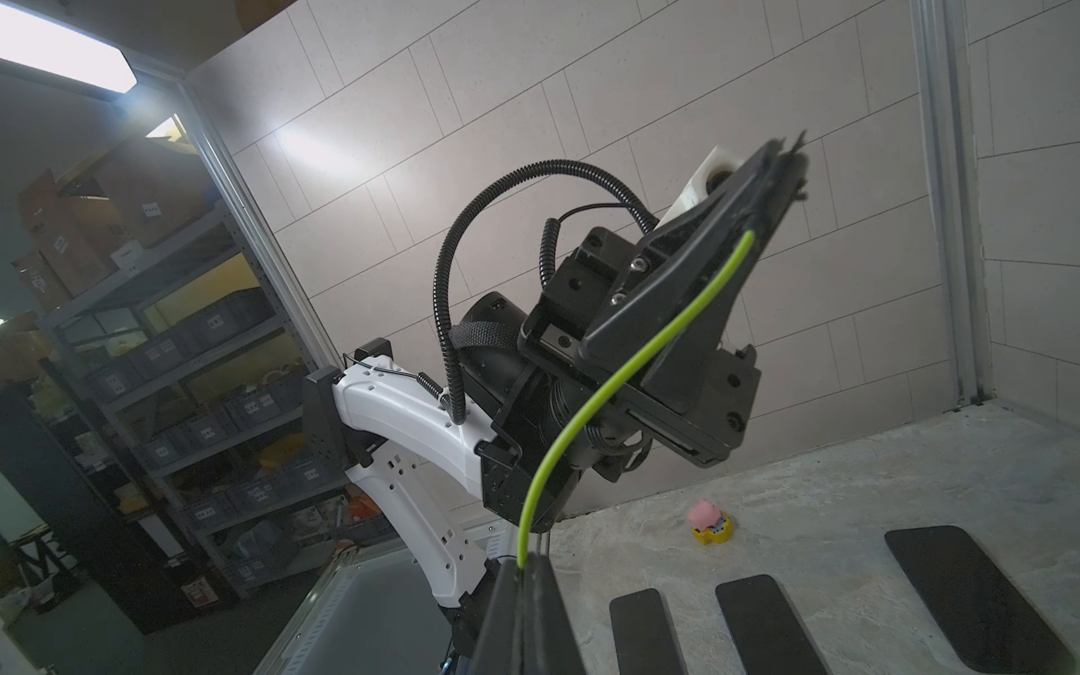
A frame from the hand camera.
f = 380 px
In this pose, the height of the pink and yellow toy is 0.041 meters.
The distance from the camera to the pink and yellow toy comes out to 0.559 meters.
